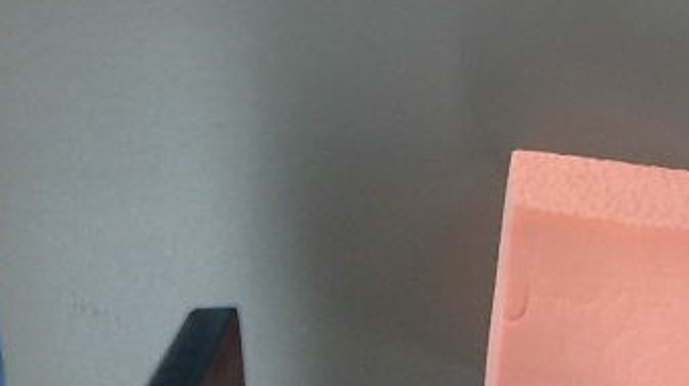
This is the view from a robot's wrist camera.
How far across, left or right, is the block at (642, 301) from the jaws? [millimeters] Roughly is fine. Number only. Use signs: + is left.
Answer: -26
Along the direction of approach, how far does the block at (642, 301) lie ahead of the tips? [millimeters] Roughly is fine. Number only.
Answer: 36
